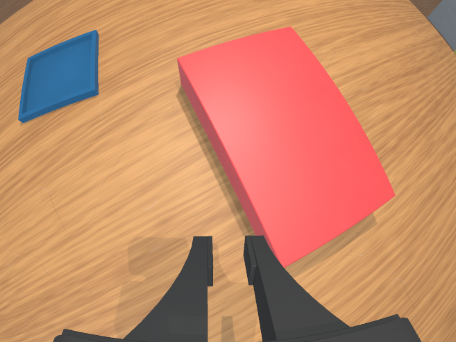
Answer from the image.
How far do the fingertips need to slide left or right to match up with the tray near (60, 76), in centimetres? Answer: Left: 21.3 centimetres
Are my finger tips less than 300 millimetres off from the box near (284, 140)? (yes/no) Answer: Yes
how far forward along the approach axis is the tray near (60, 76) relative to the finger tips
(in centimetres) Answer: Approx. 22.2 centimetres
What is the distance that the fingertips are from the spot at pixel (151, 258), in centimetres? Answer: Approx. 14.4 centimetres
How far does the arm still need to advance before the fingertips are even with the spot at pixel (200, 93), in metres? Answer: Approx. 0.139 metres
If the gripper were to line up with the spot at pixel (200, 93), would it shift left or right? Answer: Left
